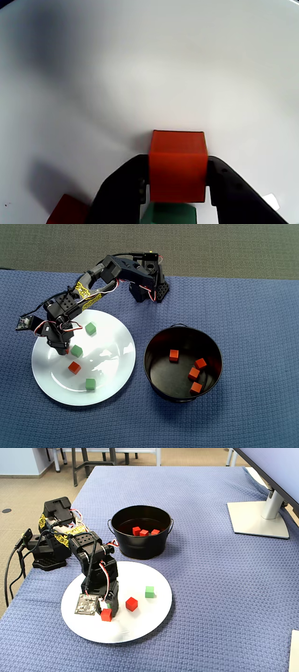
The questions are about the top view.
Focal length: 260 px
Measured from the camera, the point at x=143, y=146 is 11 cm away.
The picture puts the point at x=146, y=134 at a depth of 11 cm.
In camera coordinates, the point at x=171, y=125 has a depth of 11 cm.
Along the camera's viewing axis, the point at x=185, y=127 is 11 cm out.
